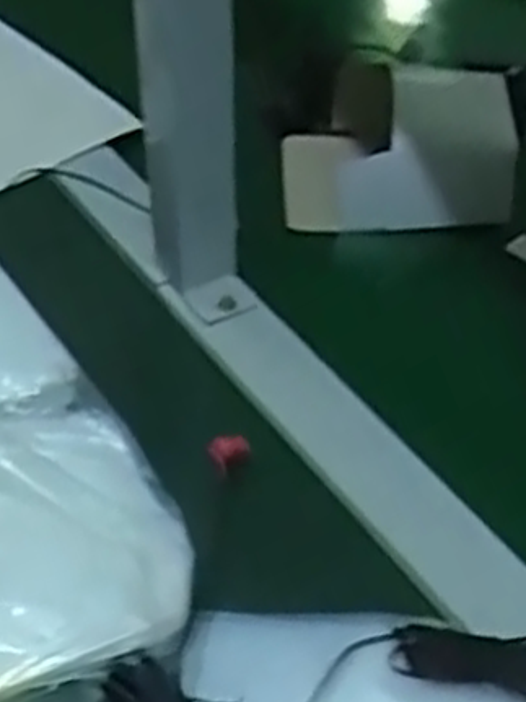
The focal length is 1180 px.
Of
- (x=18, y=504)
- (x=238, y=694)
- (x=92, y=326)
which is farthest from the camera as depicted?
(x=92, y=326)

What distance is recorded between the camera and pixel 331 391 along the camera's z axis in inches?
29.50

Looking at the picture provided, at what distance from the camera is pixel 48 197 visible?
33.24 inches

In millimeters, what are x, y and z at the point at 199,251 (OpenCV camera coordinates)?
(-41, -62, 763)

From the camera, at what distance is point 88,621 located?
0.556 metres

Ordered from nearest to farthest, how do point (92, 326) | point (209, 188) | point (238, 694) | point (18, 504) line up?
point (238, 694)
point (18, 504)
point (209, 188)
point (92, 326)

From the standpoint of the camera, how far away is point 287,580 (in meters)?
0.645

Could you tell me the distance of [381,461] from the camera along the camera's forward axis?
28.95 inches

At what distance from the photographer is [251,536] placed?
0.648m

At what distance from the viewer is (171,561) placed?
578 mm

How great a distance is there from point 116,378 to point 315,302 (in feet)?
0.563

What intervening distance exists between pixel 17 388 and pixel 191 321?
13.6 centimetres

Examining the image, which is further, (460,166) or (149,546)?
(460,166)

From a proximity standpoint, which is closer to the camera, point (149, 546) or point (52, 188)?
point (149, 546)

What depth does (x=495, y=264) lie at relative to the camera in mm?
809

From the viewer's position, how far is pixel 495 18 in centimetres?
127.5

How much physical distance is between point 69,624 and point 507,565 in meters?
0.289

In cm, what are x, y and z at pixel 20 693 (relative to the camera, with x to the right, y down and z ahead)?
(-11.5, 16.2, 54.3)

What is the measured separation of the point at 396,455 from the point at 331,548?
0.373 ft

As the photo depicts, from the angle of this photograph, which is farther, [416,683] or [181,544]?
[181,544]

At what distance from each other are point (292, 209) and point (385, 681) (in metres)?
0.381

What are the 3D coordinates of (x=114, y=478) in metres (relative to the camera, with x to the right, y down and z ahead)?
(-0.077, 0.066, 0.610)

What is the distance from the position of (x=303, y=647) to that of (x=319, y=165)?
398 mm
